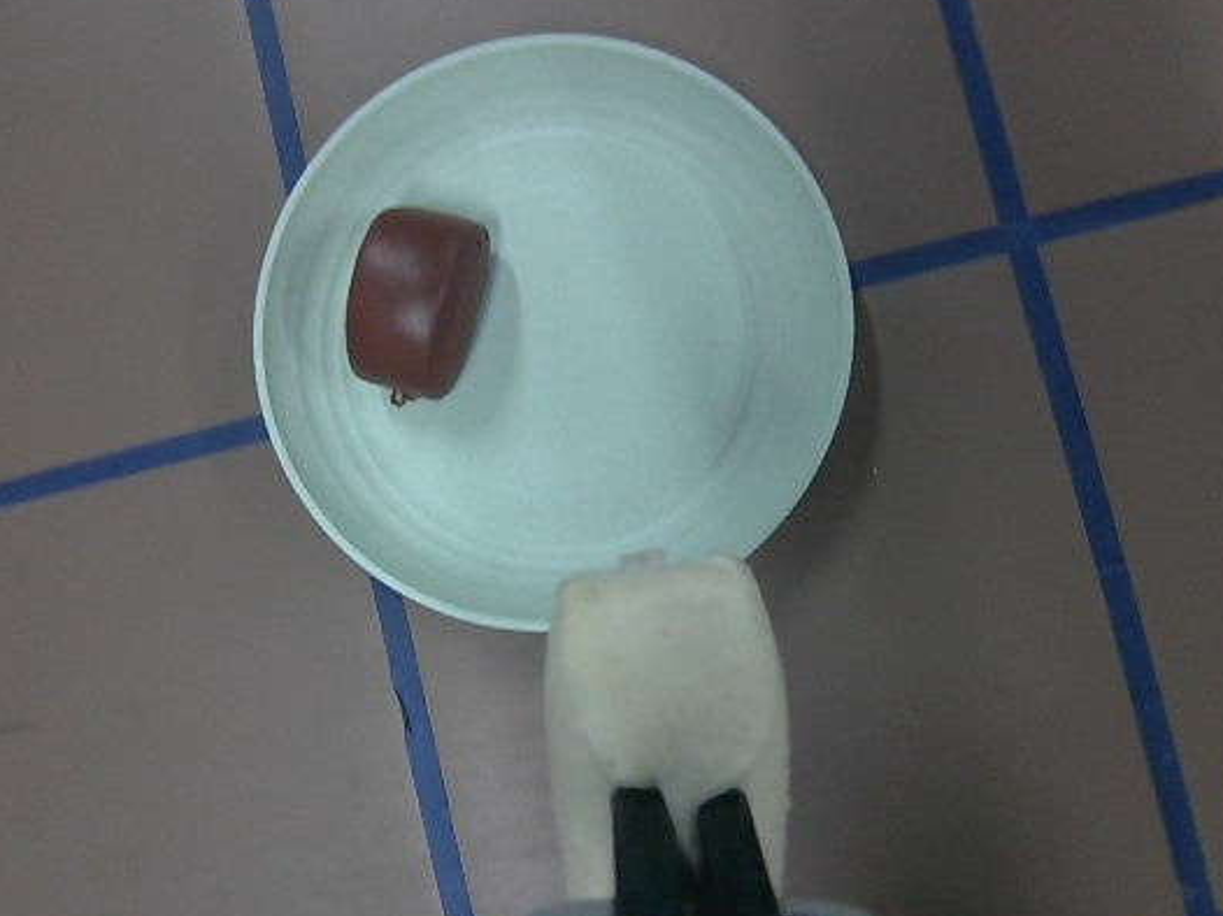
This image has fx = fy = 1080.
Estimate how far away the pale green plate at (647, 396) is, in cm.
35.6
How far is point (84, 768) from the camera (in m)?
0.388
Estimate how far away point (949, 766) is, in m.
0.359
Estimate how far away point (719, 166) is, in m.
0.365
